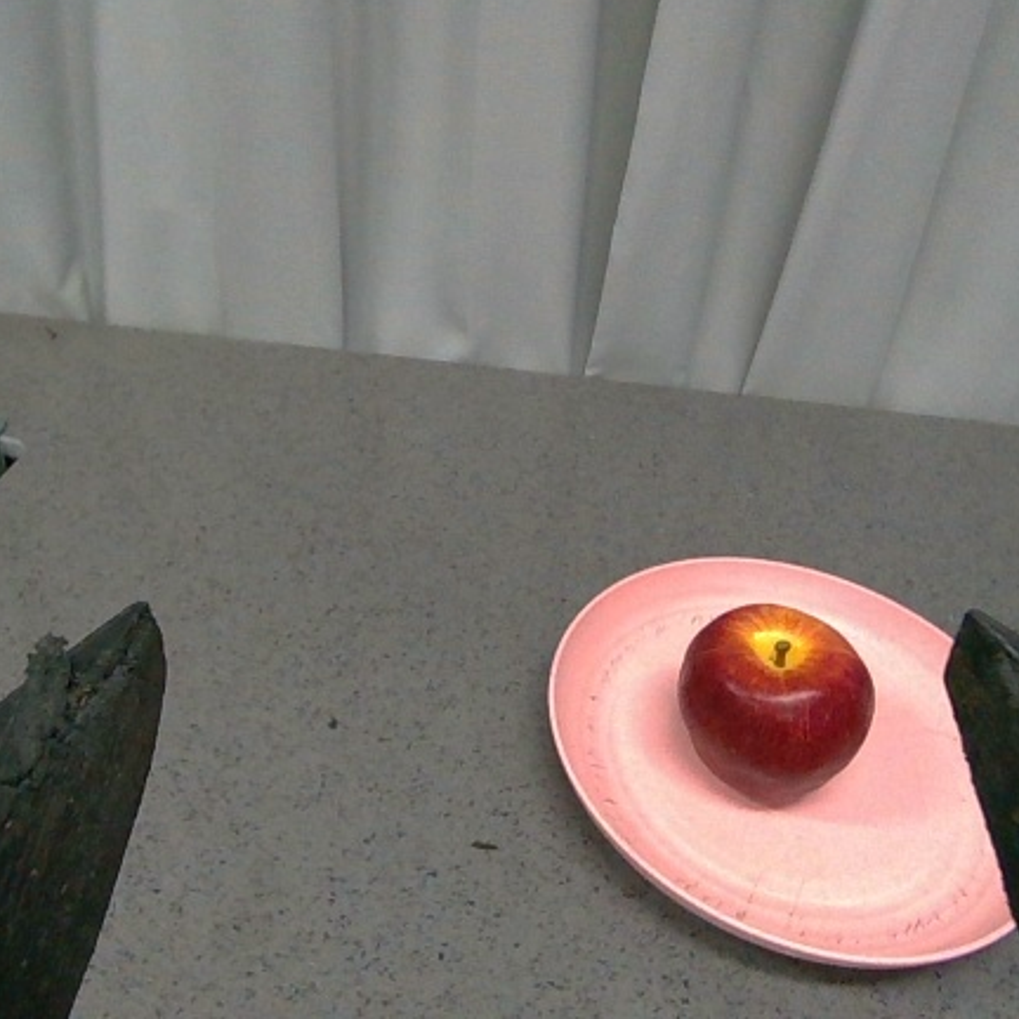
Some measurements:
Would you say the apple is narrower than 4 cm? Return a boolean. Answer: False
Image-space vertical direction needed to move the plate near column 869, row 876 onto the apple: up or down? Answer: up
